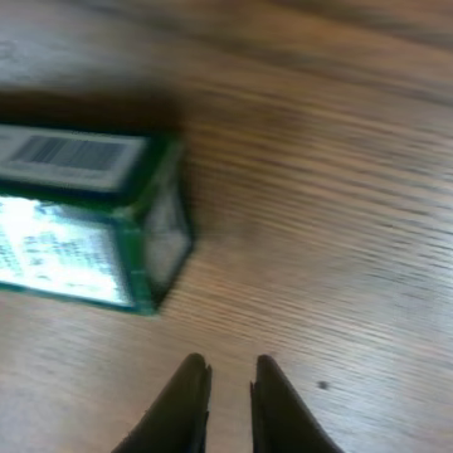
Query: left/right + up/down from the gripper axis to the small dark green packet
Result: left: 4.1cm, up: 4.1cm
